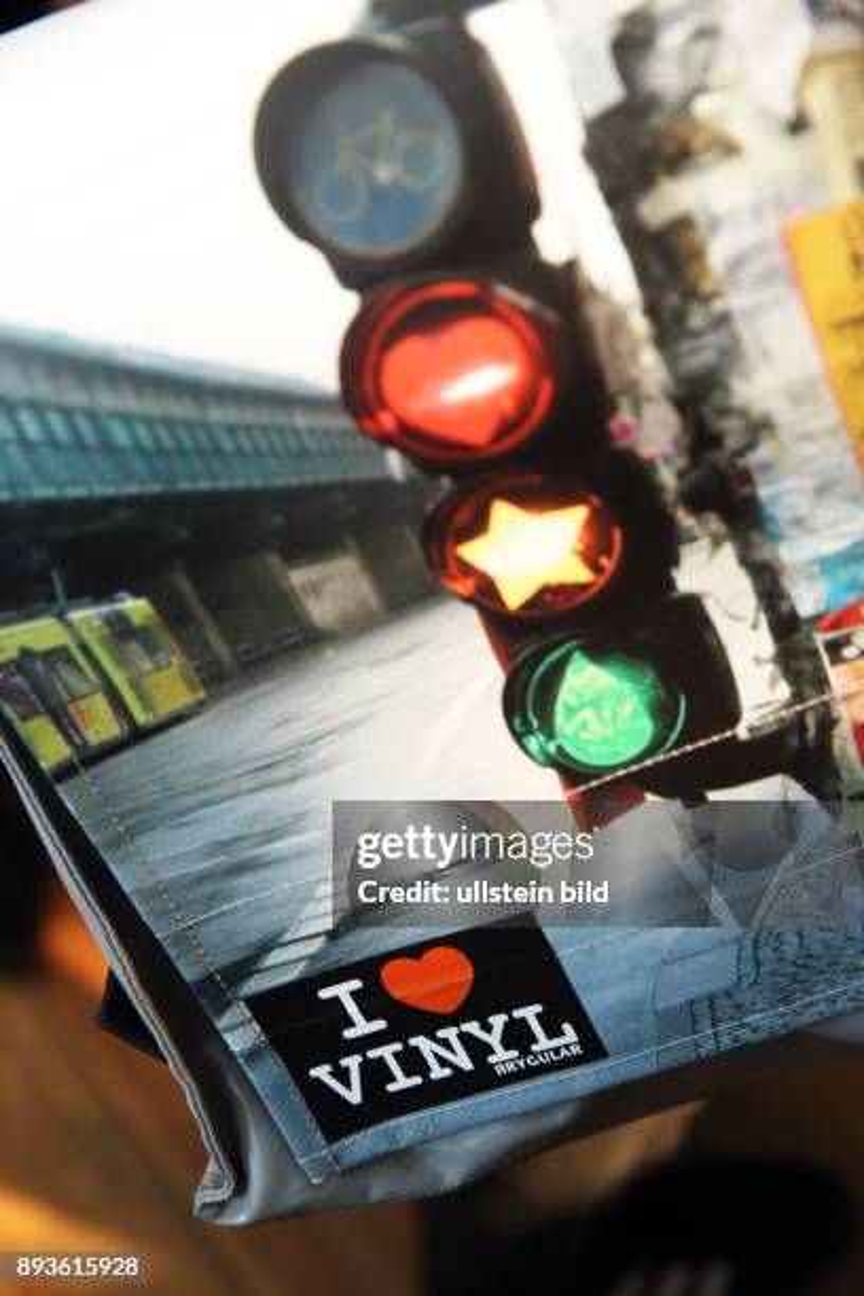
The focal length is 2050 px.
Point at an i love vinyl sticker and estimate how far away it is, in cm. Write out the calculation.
Pixel: (426, 1026)
Edge pixels: (278, 1051), (579, 1000)
Size in pixels = √((579 − 278)² + (1051 − 1000)²) = 305 px
Real size ≈ 7.0 cm
Depth = focal length × real size / size in pixels = 2050 × 7.0 / 305 = 47.0 cm
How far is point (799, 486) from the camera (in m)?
0.413
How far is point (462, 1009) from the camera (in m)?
0.468
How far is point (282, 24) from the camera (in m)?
0.396
